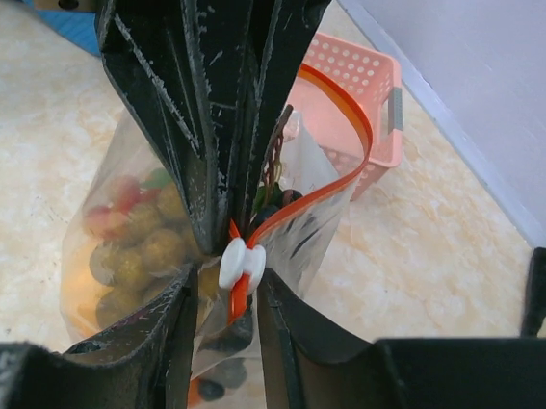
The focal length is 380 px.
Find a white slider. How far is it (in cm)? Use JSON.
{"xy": [241, 260], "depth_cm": 11.1}
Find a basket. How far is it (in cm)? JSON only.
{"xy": [365, 72], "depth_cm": 53.3}
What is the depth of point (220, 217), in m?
0.12
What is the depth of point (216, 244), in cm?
12.5
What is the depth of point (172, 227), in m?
0.17
